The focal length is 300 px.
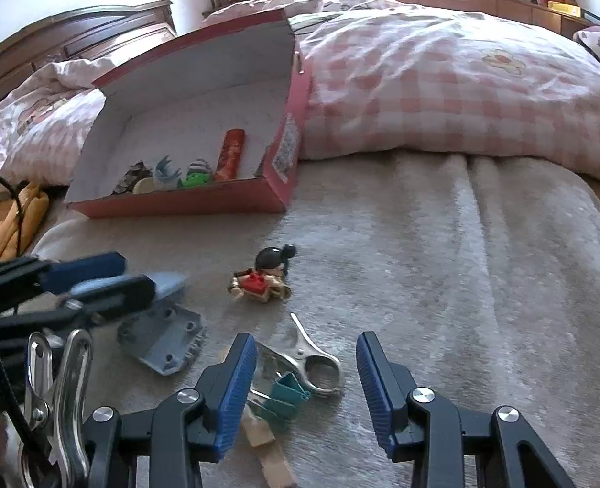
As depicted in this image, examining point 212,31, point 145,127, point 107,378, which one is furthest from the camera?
point 145,127

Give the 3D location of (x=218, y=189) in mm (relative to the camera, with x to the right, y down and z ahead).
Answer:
(-58, -40, 203)

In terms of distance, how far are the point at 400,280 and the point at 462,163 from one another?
0.417ft

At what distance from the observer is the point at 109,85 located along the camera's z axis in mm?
284

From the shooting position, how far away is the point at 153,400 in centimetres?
13.5

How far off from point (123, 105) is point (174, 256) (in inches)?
11.00

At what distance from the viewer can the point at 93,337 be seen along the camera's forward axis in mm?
175

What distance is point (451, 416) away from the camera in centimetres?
6.2

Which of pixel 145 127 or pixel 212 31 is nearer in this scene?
pixel 212 31

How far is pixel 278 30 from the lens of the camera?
0.220m

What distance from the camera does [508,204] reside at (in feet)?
0.595

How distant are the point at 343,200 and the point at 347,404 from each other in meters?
0.152

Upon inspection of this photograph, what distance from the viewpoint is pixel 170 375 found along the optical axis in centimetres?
14.6

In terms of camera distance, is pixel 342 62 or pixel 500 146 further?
pixel 342 62

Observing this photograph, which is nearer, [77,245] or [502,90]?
[502,90]

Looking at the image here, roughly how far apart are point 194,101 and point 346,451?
0.372 m

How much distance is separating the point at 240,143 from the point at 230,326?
0.172 m

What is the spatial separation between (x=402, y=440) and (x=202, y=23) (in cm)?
267.8

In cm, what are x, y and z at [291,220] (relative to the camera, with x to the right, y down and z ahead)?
(-0.6, -1.7, 22.1)

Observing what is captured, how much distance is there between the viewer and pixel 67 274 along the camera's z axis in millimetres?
134

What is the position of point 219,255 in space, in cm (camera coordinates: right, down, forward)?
(-5.9, 0.8, 20.9)

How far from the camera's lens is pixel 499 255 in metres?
0.156

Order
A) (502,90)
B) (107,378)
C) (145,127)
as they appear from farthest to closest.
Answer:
1. (145,127)
2. (502,90)
3. (107,378)
